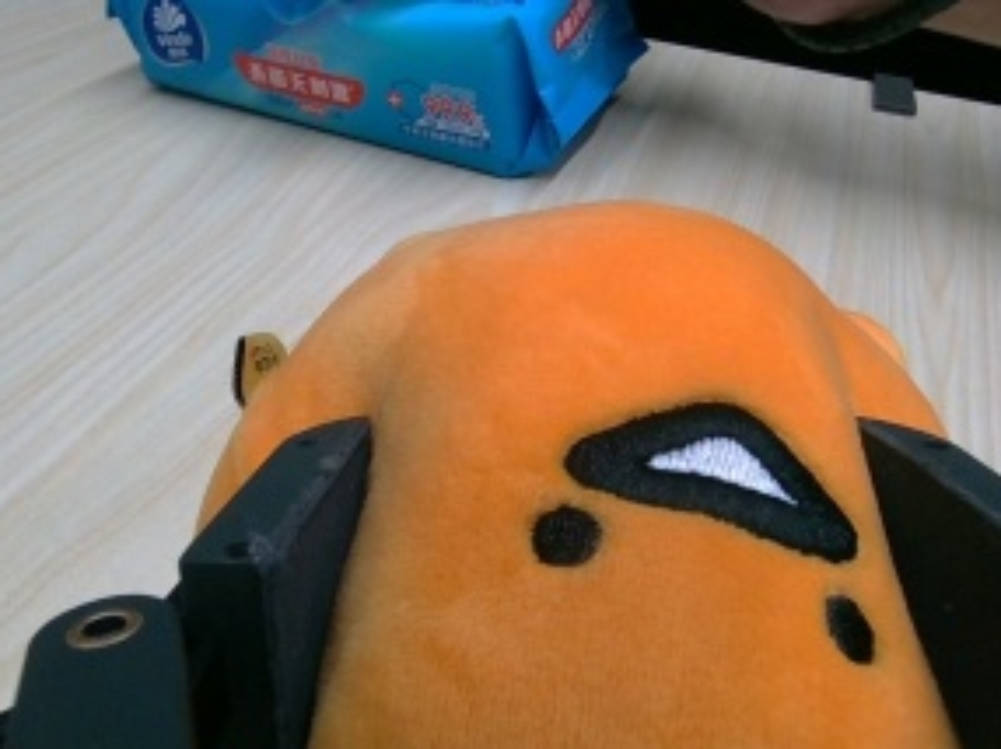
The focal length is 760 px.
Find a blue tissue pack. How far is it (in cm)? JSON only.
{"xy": [474, 82], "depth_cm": 28.4}
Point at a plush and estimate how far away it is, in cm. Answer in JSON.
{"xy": [628, 666], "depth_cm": 6.7}
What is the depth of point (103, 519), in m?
0.182
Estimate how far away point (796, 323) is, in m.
0.093
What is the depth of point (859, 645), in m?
0.073
